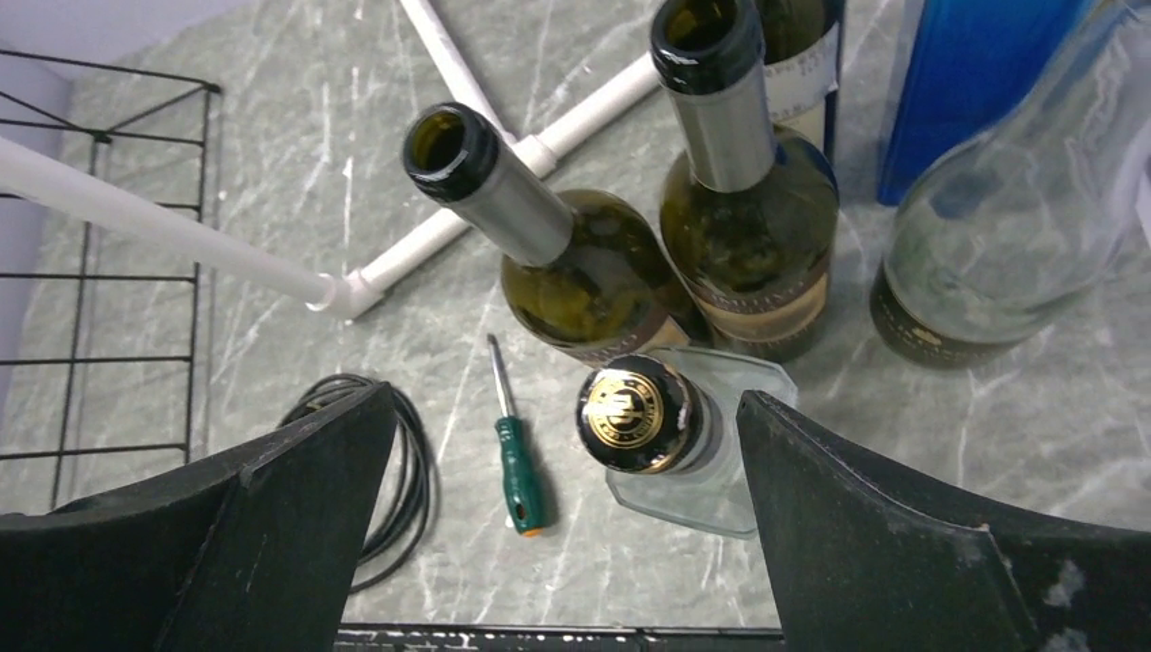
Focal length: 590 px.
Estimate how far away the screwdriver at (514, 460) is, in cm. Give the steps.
Real size ≈ 16.1 cm
Opposite edges: (488, 334), (531, 535)
Size in the image = √((531 - 488)² + (535 - 334)²) = 206 px
Distance from the camera = focal length × real size / size in the image = 590 × 16.1 / 206 = 46.1 cm
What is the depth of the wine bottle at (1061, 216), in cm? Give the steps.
Real size ≈ 6.6 cm
Opposite edges: (981, 133), (1109, 265)
Size in the image = √((1109 - 981)² + (265 - 133)²) = 184 px
Distance from the camera = focal length × real size / size in the image = 590 × 6.6 / 184 = 21.2 cm
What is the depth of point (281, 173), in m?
0.628
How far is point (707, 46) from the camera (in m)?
0.153
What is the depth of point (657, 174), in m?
0.469
